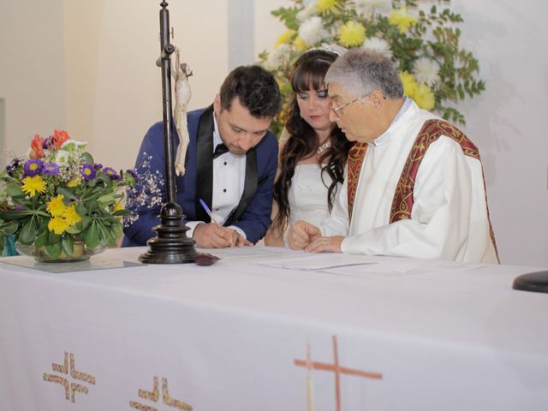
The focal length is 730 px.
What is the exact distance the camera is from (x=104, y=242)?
2.63m

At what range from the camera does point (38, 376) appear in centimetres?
226

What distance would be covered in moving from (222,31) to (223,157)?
3.08 metres

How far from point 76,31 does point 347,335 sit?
719 centimetres

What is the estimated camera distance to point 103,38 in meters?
7.99

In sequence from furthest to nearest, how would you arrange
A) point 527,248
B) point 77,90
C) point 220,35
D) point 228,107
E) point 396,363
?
1. point 77,90
2. point 220,35
3. point 527,248
4. point 228,107
5. point 396,363

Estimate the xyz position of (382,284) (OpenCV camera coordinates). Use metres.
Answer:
(0.30, 0.22, 2.05)

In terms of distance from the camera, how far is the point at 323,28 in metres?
5.17

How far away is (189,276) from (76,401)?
49 centimetres

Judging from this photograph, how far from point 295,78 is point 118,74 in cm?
400

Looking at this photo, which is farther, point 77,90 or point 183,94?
point 77,90

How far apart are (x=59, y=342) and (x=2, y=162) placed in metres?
5.99

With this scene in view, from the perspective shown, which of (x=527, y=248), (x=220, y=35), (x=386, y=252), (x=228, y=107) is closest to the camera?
(x=386, y=252)

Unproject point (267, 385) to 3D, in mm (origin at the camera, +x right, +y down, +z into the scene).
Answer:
(-14, 406, 1651)

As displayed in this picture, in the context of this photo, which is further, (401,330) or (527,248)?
(527,248)

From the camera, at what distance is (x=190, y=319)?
1.83 metres

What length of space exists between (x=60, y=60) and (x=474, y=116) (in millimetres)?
4619

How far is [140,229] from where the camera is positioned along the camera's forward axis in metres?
3.67

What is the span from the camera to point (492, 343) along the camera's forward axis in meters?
1.35

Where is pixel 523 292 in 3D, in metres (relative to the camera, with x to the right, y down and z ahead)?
(0.65, 0.23, 1.90)

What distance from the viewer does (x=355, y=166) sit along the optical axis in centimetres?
387

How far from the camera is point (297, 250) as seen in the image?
3.32 m

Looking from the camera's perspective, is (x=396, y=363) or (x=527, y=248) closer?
(x=396, y=363)
